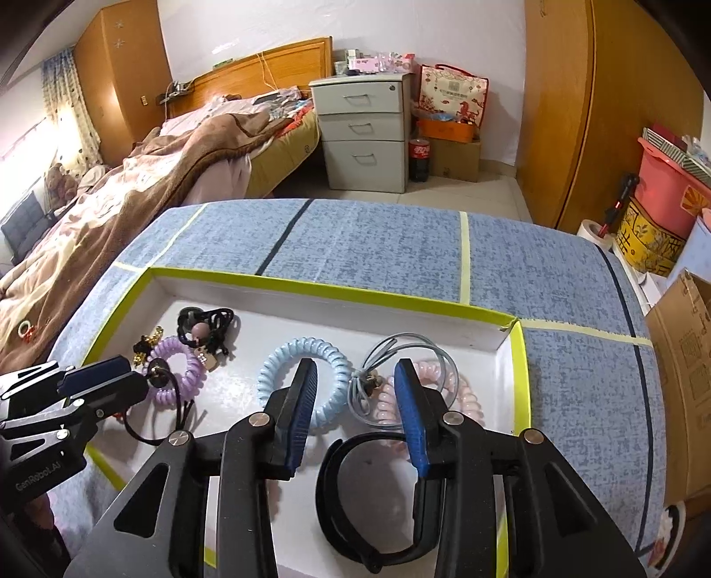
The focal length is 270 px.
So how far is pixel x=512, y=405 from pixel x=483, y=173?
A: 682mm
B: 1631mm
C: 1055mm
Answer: B
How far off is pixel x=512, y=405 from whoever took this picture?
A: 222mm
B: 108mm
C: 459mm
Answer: B
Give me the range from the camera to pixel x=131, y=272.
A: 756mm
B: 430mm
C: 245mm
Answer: C
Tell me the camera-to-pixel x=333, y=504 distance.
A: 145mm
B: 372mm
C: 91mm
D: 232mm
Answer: C
